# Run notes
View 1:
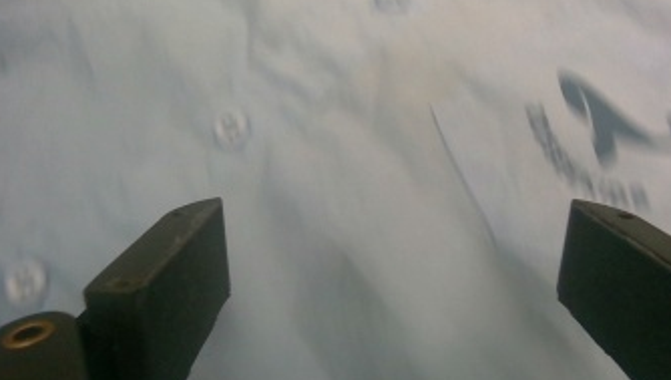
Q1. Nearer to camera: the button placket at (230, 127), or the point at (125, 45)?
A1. The button placket at (230, 127).

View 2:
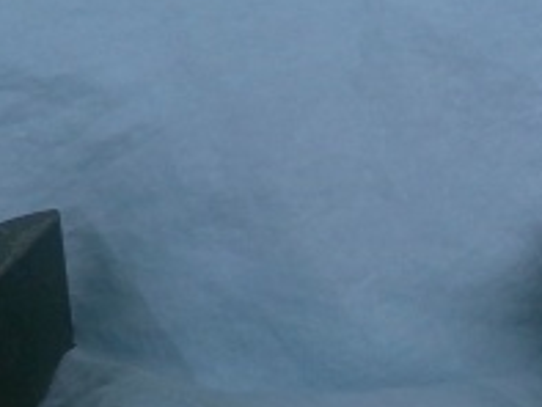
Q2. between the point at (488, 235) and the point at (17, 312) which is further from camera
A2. The point at (488, 235).

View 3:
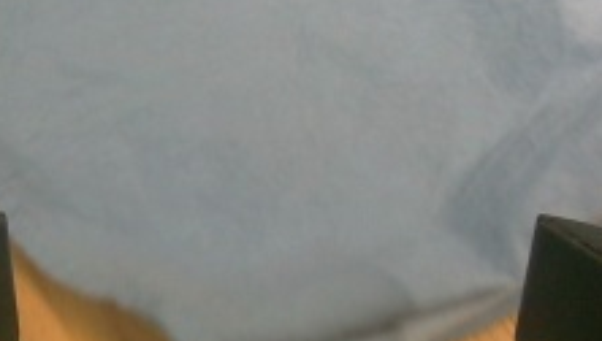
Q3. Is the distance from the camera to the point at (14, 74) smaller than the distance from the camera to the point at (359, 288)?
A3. No.

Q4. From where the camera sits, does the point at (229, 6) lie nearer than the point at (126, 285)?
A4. No.

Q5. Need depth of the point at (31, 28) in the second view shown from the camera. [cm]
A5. 13.3 cm.

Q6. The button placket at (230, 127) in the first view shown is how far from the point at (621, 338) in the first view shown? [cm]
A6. 13.1 cm.

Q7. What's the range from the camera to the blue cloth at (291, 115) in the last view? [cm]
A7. 16.9 cm.

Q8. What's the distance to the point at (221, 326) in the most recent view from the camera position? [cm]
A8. 12.8 cm.

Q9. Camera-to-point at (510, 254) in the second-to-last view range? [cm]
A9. 12.0 cm.

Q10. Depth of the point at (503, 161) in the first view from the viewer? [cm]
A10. 13.9 cm.

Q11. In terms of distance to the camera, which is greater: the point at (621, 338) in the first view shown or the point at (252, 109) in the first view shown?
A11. The point at (252, 109) in the first view shown.

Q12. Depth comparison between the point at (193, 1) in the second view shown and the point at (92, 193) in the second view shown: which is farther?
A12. The point at (193, 1) in the second view shown.

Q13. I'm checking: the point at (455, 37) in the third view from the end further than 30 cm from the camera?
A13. No.

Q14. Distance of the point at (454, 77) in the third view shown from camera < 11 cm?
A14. No.

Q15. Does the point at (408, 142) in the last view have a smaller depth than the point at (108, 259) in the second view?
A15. No.

